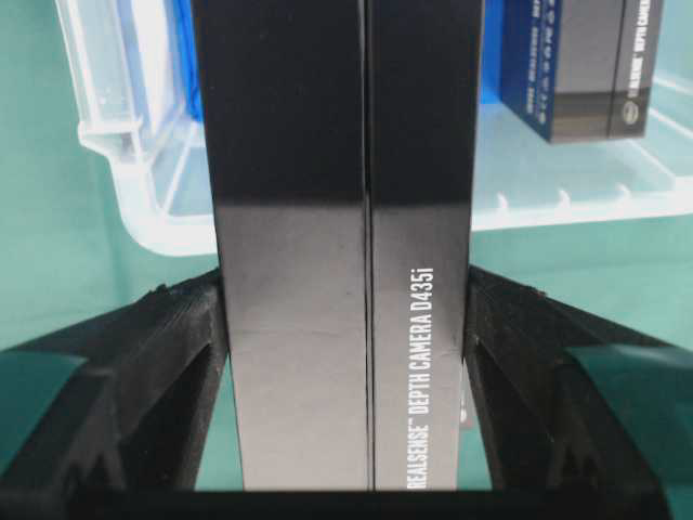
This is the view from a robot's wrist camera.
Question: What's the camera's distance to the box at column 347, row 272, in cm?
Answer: 14.9 centimetres

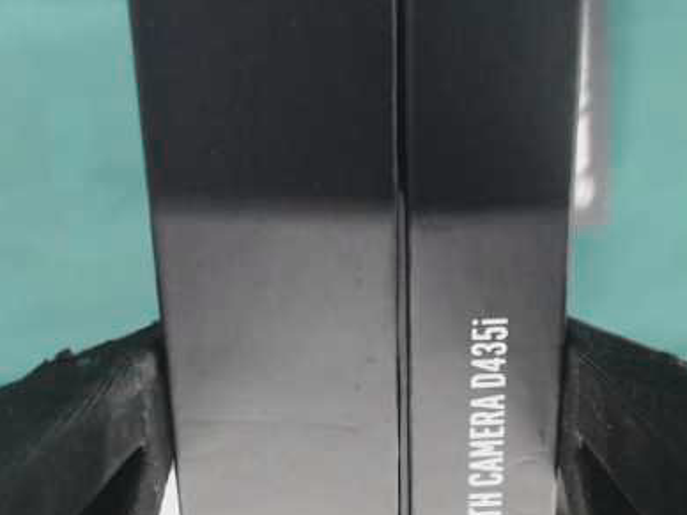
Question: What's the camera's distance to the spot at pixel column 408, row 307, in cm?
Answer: 14.8 centimetres

